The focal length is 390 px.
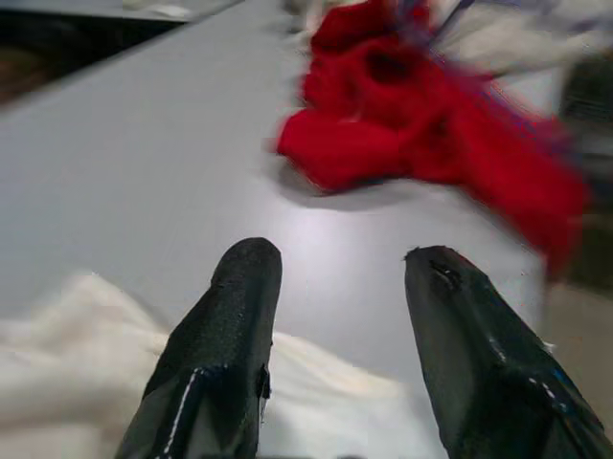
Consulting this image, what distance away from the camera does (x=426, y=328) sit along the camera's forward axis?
3.39 inches

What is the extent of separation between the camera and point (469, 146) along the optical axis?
359 mm

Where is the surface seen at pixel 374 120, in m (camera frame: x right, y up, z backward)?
(0.070, 0.116, -0.412)

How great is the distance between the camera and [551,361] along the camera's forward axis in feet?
0.199

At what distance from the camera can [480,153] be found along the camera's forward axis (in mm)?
354

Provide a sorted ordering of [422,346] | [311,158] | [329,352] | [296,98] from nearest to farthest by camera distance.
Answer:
[422,346] < [329,352] < [311,158] < [296,98]

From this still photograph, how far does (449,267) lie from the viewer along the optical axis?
0.268 feet

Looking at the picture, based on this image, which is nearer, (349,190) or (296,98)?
(349,190)

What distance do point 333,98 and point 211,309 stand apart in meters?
0.413

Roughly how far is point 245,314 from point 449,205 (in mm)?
315

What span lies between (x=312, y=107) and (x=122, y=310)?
0.306m

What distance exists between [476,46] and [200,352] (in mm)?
596

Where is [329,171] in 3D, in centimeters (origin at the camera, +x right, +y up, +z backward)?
(2.0, 5.3, -35.2)

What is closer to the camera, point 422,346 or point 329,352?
point 422,346

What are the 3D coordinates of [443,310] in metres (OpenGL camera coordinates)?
(0.026, -0.016, -0.075)

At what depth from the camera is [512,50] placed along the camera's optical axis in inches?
21.20

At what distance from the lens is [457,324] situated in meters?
0.070

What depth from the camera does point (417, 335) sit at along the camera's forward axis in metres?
0.095

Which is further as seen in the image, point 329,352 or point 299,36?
point 299,36

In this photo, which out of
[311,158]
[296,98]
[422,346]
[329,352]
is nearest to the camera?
[422,346]

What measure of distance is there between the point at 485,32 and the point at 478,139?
0.865 ft

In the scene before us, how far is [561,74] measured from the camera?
54.7 centimetres

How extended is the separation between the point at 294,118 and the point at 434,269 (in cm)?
34.3
